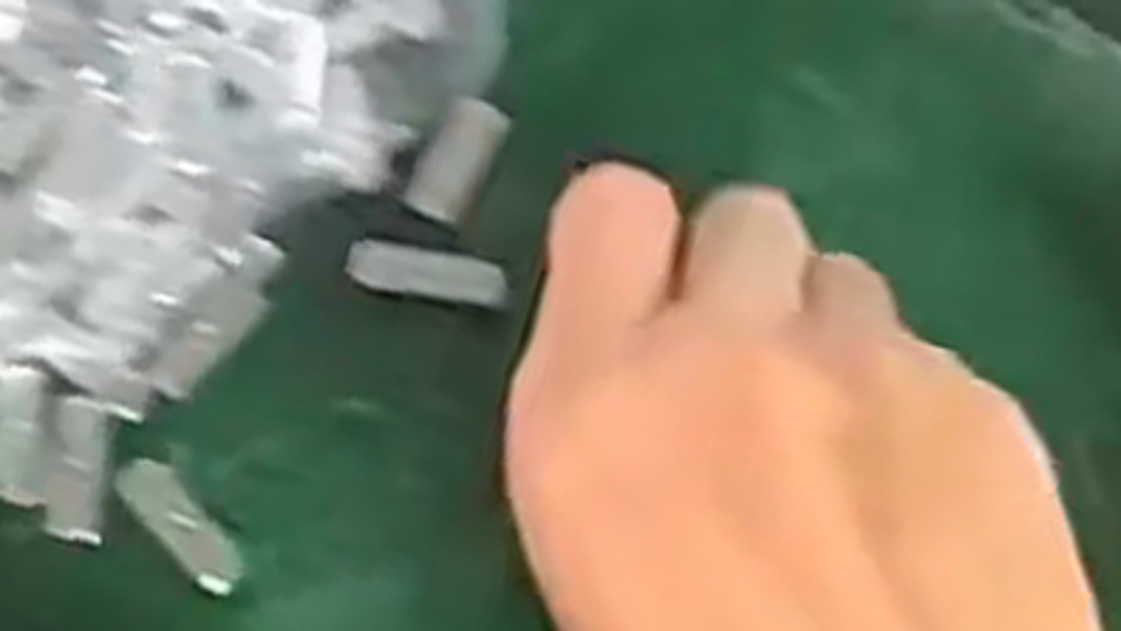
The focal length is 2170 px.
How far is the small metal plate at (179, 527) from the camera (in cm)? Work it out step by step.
Edge pixels: (127, 462), (234, 590)
Real span: about 2.9 cm
Span in pixels = sqrt((234 - 127)^2 + (590 - 462)^2) = 167 px
Distance from the camera = focal length * real span / span in pixels = 2170 * 2.9 / 167 = 37.7 cm
